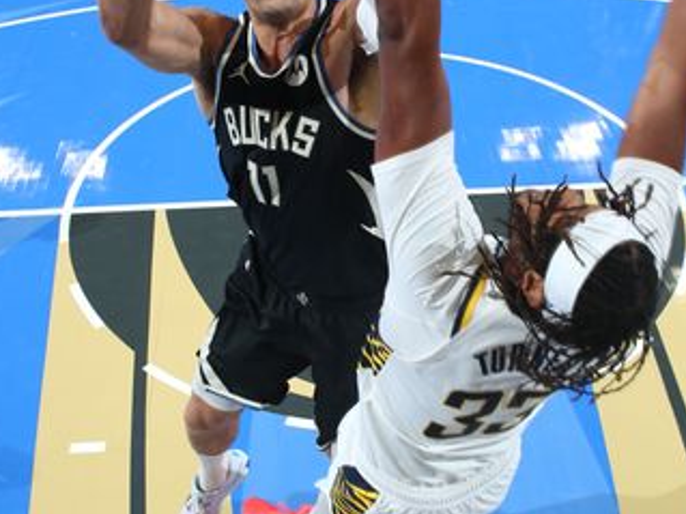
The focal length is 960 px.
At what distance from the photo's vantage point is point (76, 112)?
248 inches

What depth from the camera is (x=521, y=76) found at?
6.55 meters

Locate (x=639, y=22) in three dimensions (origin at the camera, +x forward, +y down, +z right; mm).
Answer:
(7207, -1790, 2264)

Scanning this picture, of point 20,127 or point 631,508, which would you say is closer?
point 631,508

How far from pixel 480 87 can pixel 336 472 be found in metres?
4.35

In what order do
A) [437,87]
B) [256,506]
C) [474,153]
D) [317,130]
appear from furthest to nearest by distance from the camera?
[474,153]
[256,506]
[317,130]
[437,87]

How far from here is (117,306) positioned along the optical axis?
15.7 feet

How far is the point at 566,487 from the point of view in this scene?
154 inches

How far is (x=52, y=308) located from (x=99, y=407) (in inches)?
29.8

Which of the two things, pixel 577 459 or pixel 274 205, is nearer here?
pixel 274 205

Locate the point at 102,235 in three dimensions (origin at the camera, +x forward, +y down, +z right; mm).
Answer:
(5235, -121, -1305)

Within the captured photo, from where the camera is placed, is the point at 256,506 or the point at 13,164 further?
the point at 13,164

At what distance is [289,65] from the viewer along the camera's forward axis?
8.47 feet

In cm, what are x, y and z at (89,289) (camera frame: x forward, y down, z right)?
(490, 16, -128)

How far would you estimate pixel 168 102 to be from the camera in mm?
6358

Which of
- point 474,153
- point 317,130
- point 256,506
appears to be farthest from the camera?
point 474,153

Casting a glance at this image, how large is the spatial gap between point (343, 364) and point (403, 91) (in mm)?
1579

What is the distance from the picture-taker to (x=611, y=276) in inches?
58.5

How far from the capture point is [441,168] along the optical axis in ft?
5.65

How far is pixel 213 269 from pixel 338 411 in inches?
74.4

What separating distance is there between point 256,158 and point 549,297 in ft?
4.44

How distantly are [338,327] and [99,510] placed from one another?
1.51 m

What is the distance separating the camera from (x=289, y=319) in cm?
304
